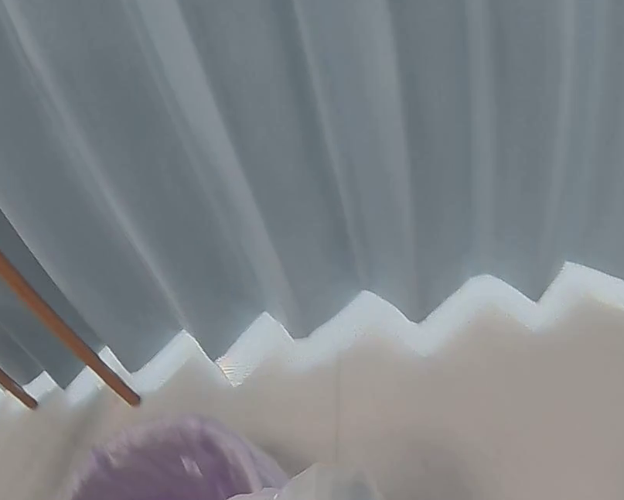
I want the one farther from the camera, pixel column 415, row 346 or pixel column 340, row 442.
pixel column 415, row 346
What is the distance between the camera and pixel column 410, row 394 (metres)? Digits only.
0.56
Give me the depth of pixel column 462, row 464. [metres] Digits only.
0.45
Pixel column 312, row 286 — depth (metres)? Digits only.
0.65
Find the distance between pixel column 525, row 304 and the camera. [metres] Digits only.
0.64
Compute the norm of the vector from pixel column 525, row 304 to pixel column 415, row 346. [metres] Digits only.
0.21
